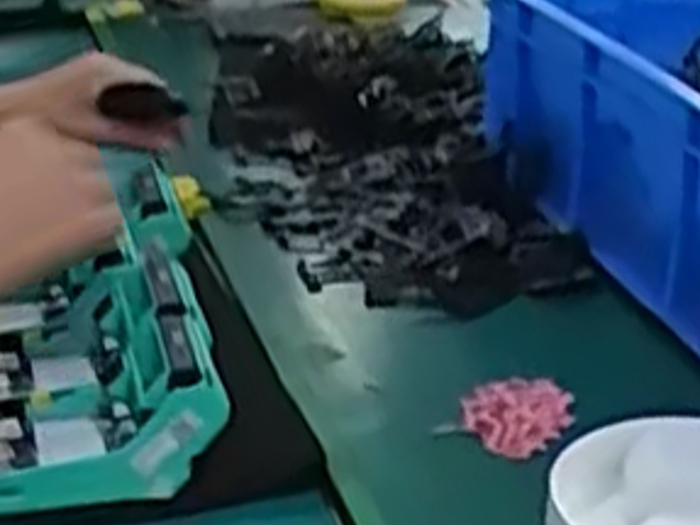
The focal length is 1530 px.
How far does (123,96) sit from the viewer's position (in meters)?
0.931

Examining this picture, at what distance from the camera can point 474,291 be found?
94.6 cm

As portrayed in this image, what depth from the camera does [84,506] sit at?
2.401 feet

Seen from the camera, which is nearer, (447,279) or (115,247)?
(115,247)

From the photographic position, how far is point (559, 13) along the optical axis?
990 millimetres

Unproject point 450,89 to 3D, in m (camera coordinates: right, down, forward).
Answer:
(0.075, -0.130, 1.146)

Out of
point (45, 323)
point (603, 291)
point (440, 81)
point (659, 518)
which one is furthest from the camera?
point (440, 81)

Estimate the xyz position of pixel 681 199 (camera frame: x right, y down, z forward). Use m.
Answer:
(0.193, -0.037, 0.877)

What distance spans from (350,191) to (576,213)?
15.9 centimetres

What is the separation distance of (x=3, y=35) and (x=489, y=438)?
66.0 cm

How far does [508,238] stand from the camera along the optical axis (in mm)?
1002

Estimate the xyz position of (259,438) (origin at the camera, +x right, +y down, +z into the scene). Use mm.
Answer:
(-44, 86, 760)

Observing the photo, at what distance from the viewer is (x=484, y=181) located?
103.8 centimetres

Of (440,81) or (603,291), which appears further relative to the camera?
(440,81)

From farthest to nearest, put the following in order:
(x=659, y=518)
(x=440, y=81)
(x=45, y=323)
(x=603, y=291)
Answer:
(x=440, y=81)
(x=603, y=291)
(x=45, y=323)
(x=659, y=518)

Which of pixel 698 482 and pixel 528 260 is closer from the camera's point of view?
pixel 698 482

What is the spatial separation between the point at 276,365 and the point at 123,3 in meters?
0.536

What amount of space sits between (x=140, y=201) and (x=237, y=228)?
0.145 meters

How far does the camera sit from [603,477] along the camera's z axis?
749 mm

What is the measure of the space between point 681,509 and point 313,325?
0.898 feet

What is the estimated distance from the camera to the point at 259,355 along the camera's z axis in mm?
862

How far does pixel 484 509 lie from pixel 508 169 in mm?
326

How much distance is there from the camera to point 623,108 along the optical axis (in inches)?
35.59
